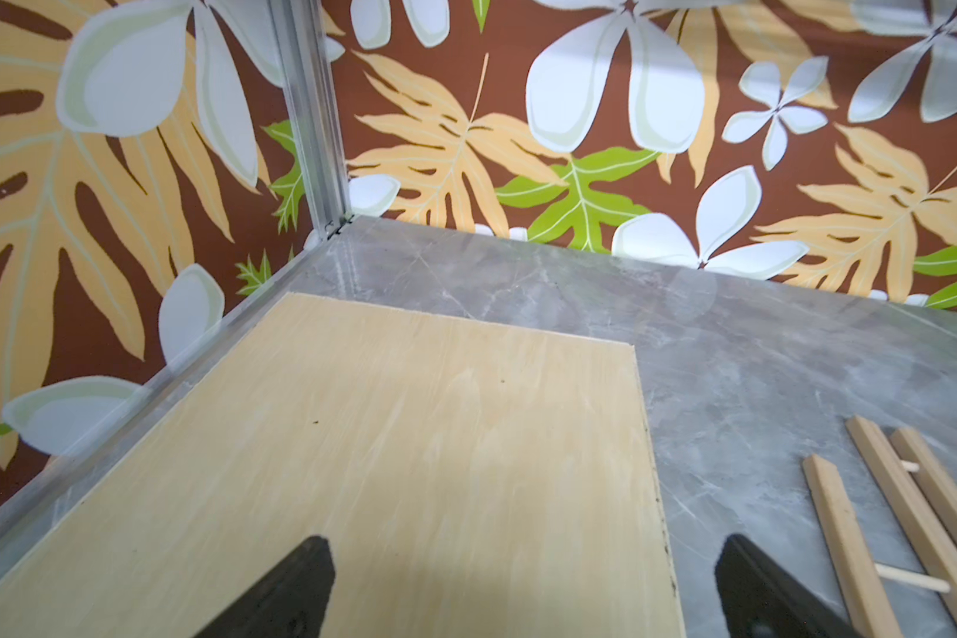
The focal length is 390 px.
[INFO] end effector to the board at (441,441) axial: 131 mm.
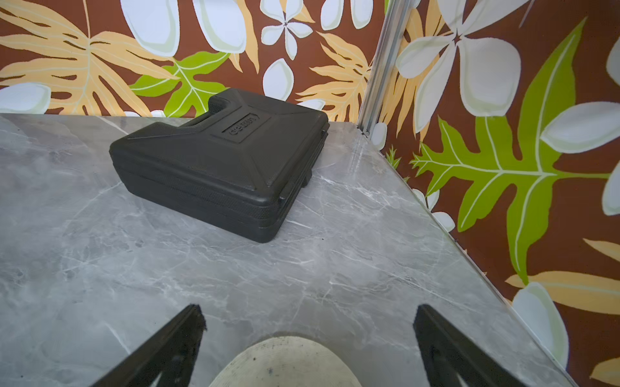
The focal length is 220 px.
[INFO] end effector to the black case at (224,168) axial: 141 mm.
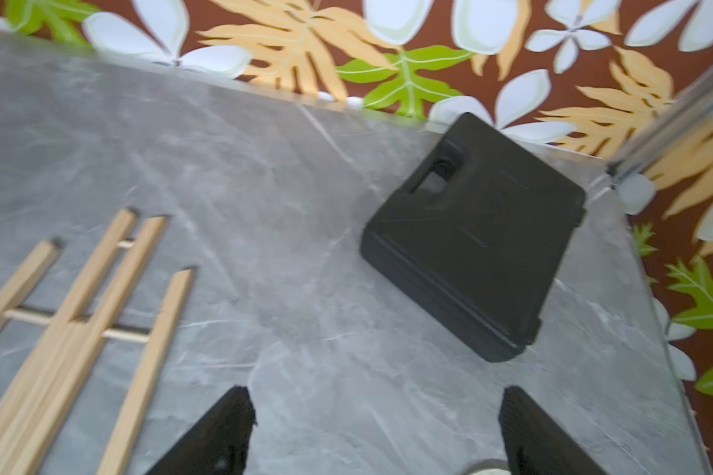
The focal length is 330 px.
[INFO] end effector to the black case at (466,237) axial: 233 mm.
